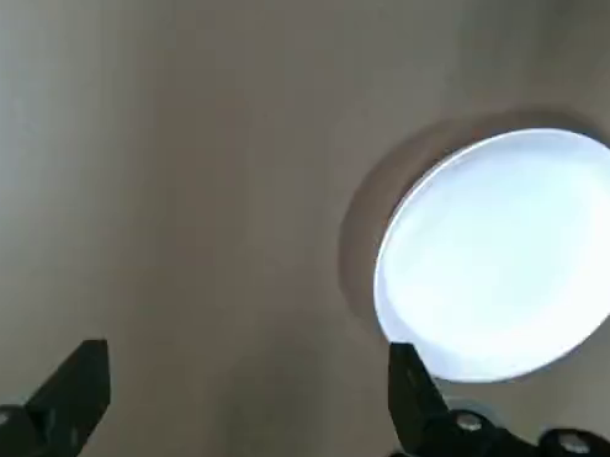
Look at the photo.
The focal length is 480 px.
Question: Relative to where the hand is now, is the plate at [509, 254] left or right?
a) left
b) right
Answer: b)

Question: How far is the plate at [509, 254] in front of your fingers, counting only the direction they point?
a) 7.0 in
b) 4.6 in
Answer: a)

